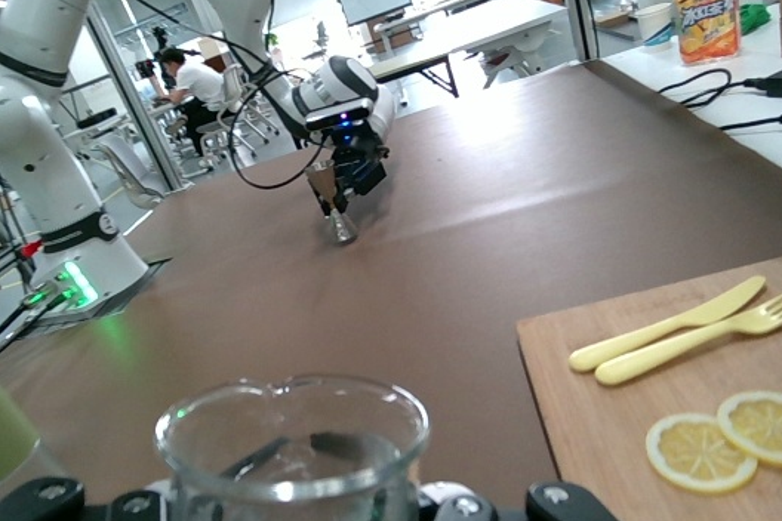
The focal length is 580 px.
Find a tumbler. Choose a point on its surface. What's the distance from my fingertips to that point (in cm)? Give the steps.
Where the fingertips would meet: pixel (320, 455), depth ≈ 16.4 cm
Tumbler: pixel (292, 469), depth ≈ 13.0 cm
Ahead = object depth - fingertip depth = 13.0 - 16.4 = -3.4 cm
Right of the fingertips ≈ -0.4 cm
Down from the fingertips ≈ -0.9 cm
Total distance = √(ahead² + right² + down²) = √((-3.4)² + (-0.4)² + (-0.9)²) = 3.5 cm
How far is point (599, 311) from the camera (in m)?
0.50
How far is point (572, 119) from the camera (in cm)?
104.0
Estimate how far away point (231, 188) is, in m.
1.44
